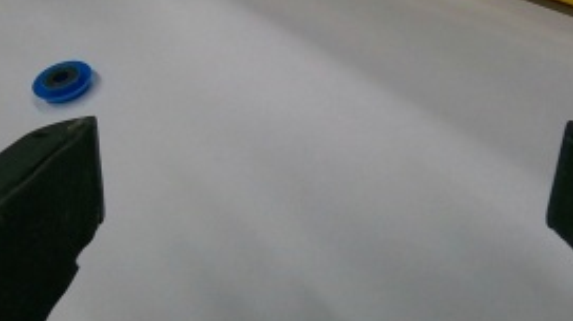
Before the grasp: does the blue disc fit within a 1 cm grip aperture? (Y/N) N.
